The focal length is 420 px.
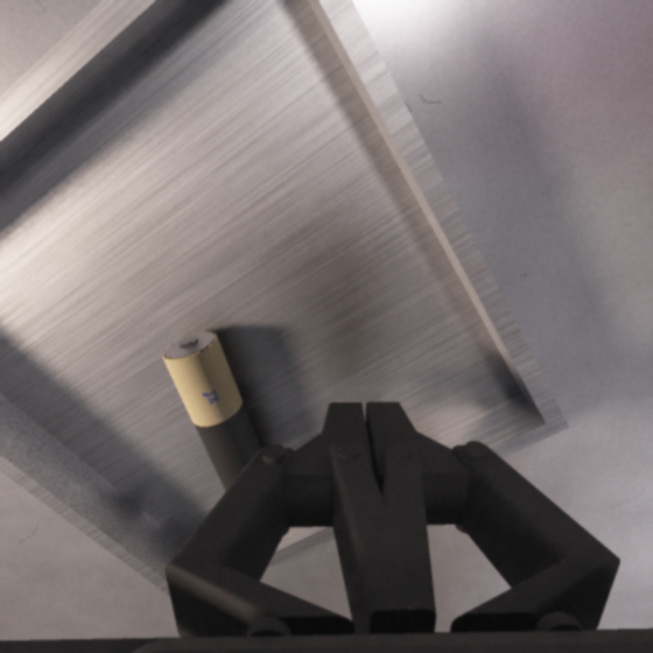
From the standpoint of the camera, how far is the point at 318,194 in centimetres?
10.0

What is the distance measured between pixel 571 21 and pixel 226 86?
7.4 centimetres

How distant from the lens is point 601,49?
9.1 cm

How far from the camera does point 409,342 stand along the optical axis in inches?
4.65

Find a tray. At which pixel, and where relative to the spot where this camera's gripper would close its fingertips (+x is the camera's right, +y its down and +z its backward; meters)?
[240,241], offset (-0.031, -0.047, 0.006)

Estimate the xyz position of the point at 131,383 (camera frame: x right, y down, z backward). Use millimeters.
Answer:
(-56, 16, -122)

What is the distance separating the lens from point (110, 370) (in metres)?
0.120

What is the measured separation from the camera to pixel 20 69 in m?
0.091

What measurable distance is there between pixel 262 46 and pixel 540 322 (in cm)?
9.9

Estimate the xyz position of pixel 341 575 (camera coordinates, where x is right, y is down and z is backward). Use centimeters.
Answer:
(0.6, 9.8, -16.6)

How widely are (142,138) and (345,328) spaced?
0.066 meters

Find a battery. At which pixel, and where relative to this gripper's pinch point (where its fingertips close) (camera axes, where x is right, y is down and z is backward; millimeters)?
[212, 402], offset (-39, -6, 2)

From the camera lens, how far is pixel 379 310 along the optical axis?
0.373 ft

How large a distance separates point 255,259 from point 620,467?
14.0cm

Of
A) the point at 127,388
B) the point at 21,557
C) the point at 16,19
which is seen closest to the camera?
the point at 16,19

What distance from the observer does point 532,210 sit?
0.106 m

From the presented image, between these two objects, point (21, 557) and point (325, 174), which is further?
point (21, 557)

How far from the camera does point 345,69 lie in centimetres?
8.9

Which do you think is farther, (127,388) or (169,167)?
(127,388)
